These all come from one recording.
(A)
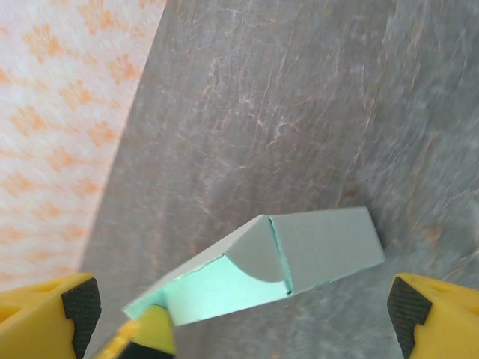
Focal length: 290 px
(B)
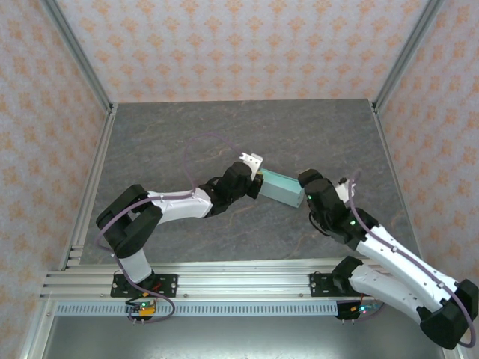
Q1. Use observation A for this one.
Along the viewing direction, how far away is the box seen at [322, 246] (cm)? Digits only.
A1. 17.4

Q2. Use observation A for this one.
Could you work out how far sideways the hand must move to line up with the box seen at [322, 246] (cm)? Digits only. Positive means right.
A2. 4.8

